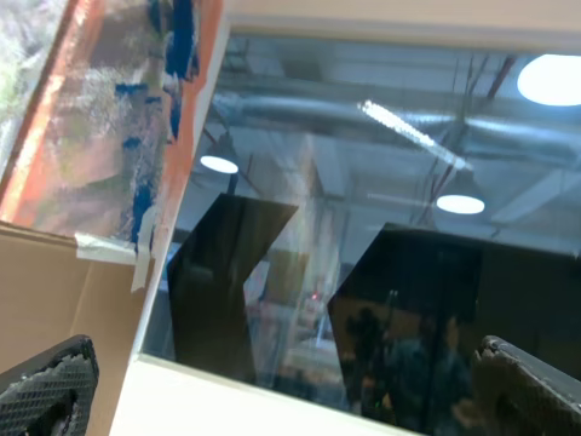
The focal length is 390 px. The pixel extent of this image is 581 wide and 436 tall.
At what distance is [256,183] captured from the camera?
3.318ft

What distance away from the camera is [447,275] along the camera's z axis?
0.874 metres

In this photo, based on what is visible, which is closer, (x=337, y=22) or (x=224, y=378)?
(x=224, y=378)

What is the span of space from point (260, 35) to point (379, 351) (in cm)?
89.1

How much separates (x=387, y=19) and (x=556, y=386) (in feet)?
3.596

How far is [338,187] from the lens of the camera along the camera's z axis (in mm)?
970

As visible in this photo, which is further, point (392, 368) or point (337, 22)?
point (337, 22)

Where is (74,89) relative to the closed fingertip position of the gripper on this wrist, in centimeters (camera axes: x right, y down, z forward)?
(-35.1, -24.5, 53.8)

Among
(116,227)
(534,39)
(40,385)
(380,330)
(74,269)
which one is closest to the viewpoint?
(40,385)

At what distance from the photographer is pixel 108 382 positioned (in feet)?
2.740

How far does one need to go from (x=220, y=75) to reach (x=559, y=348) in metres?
1.042

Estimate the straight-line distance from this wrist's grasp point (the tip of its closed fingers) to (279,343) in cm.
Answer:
84.9

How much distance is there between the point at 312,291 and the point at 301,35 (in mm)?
699

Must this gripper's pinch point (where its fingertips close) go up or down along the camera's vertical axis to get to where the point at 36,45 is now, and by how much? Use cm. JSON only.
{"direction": "up", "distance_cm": 28.4}

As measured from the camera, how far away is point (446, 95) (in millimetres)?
983

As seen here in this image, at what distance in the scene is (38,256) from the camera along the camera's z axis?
0.612 metres

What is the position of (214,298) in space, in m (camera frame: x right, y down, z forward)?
(-0.186, 0.197, 0.961)

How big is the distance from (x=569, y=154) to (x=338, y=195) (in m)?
0.529

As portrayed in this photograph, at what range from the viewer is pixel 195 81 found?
3.258ft

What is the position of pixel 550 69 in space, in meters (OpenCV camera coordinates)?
(0.627, -0.358, 0.956)

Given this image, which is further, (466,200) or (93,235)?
(466,200)

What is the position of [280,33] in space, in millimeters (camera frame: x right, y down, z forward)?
(-30, -520, 1106)

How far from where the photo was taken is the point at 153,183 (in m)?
0.890

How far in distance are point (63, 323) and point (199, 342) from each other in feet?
1.098

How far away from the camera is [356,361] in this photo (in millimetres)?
863

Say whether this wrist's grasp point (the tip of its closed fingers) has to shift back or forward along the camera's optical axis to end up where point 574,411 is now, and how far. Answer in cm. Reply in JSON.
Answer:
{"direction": "back", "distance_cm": 3.1}

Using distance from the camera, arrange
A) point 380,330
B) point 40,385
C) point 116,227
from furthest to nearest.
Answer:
point 380,330 > point 116,227 > point 40,385
